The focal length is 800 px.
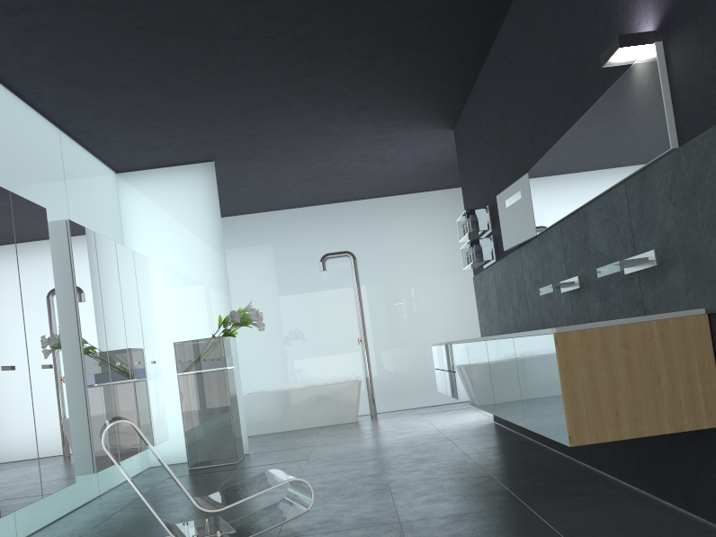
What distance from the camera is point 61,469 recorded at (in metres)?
5.99

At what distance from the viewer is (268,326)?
1395cm

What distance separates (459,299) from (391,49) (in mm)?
7291

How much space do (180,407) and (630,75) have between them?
7.36 meters

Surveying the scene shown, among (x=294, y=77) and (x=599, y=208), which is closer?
(x=599, y=208)

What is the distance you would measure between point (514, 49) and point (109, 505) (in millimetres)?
5390

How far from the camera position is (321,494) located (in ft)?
20.8

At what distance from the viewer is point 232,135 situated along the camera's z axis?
9371mm

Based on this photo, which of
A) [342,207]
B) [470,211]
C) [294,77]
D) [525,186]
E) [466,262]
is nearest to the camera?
[525,186]

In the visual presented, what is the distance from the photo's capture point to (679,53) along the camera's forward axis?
3.76 m

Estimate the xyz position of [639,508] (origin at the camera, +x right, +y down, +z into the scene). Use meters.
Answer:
(1.60, 1.37, 4.48)

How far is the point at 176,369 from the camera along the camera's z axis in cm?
928

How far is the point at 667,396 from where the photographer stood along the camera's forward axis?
3686 millimetres

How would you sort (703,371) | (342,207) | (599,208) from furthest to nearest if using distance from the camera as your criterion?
1. (342,207)
2. (599,208)
3. (703,371)

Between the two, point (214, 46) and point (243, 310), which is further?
point (243, 310)

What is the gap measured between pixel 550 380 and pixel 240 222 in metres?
10.8

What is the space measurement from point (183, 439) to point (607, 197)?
6.81 metres

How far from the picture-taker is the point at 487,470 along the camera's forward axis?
21.1 feet

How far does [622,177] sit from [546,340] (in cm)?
126

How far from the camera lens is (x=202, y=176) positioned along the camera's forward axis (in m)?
10.3

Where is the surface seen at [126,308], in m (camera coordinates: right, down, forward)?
(-2.45, 0.43, 8.43)

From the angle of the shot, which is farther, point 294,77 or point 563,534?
point 294,77

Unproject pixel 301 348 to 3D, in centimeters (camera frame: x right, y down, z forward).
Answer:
(-98, 140, 1392)
